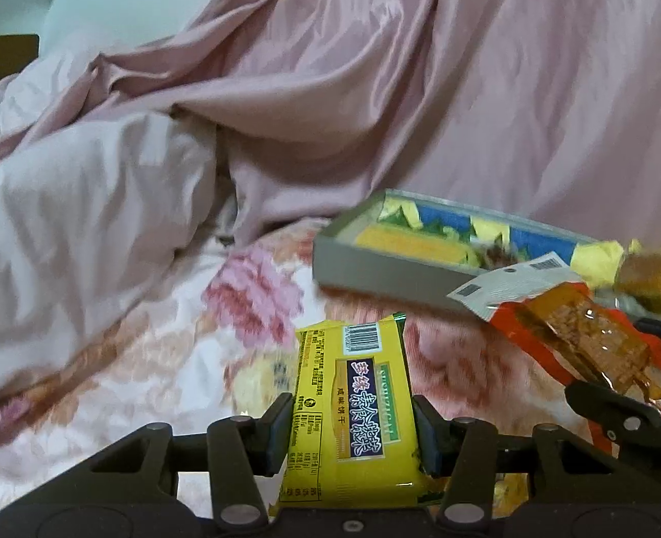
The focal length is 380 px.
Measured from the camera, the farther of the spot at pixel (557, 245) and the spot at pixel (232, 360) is the spot at pixel (557, 245).
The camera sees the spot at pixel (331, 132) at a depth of 0.424 metres.
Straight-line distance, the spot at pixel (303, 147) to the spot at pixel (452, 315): 0.275 metres.
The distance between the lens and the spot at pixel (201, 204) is 0.406 metres.
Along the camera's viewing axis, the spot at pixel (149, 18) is 0.695 metres out.
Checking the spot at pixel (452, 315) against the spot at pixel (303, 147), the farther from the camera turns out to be the spot at pixel (303, 147).
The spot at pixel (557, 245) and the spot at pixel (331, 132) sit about 0.313 metres from each other.
